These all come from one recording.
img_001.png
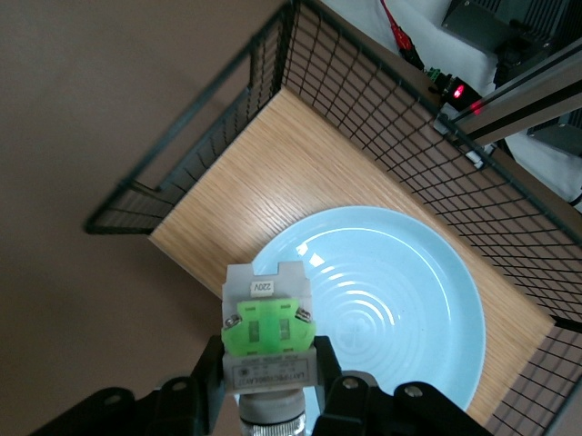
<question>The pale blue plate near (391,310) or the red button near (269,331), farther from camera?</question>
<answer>the pale blue plate</answer>
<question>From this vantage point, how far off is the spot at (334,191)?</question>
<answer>Estimated at 0.264 metres.</answer>
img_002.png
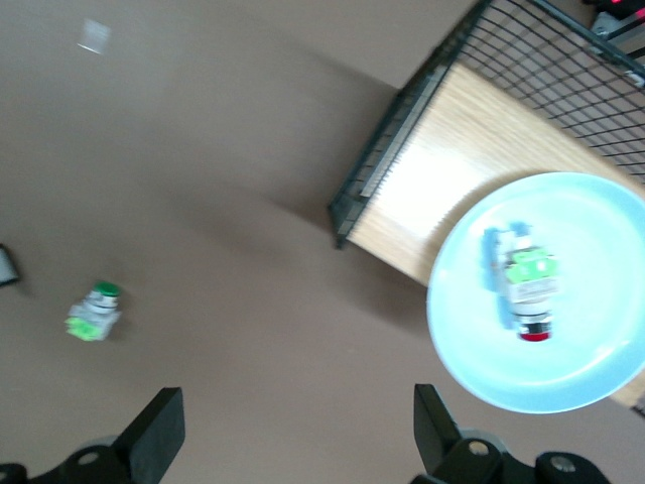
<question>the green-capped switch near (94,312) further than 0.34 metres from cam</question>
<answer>Yes</answer>
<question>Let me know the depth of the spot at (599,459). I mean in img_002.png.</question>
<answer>Somewhere near 0.511 metres.</answer>
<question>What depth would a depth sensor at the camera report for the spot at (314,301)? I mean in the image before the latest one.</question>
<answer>Approximately 0.255 metres.</answer>
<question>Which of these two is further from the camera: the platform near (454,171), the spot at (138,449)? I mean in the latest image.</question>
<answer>The platform near (454,171) is the farther one.</answer>
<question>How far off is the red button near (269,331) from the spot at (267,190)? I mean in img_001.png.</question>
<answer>Somewhere around 0.138 metres.</answer>
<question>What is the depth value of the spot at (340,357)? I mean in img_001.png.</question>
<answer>Approximately 0.257 metres.</answer>
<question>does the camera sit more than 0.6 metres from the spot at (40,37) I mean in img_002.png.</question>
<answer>No</answer>
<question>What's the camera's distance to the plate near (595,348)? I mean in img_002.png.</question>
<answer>0.310 metres, roughly.</answer>
